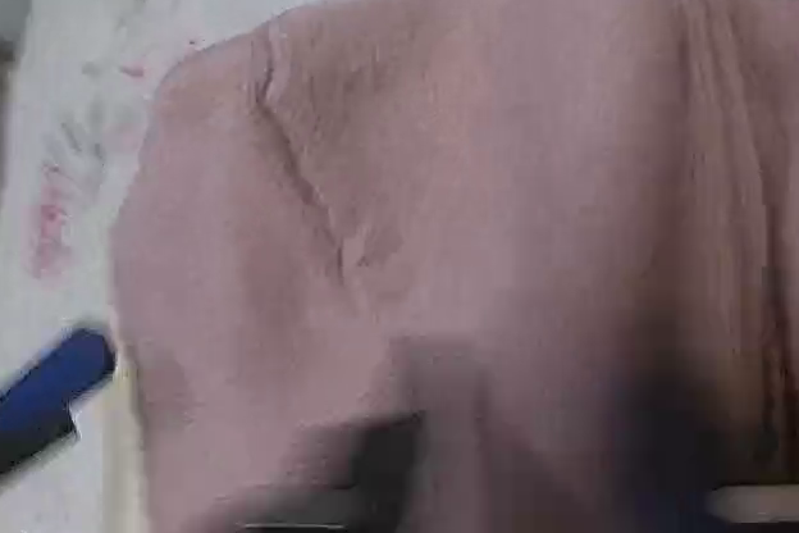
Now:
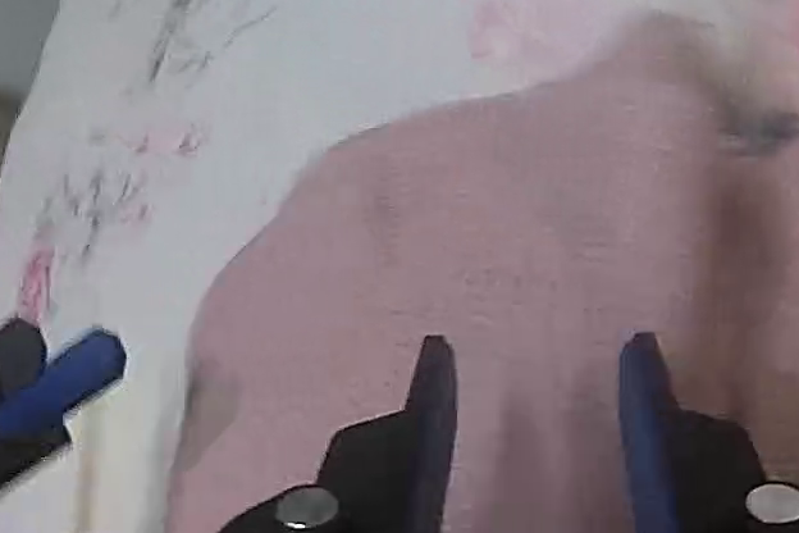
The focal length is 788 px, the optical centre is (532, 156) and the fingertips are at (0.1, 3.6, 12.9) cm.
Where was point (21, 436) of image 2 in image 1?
[16, 431]
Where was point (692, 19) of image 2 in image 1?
out of view
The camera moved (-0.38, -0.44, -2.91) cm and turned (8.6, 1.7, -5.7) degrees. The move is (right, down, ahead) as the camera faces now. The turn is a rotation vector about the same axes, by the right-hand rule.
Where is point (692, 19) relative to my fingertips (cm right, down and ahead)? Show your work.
Same point in image 1: out of view, so can't triangulate
Depth by eye ≈ 21.8 cm
Right of the camera = (x - centre x) · depth / focal length = (692 - 532) · 21.8 / 788 = 4.4 cm
Down from the camera = (y - centre y) · depth / focal length = (19 - 156) · 21.8 / 788 = -3.8 cm
Offset = (right, down, depth) - fingertips = (4.4, -3.8, 21.8) - (0.1, 3.6, 12.9) = (4.3, -7.4, 8.9) cm
Between the fingers? no
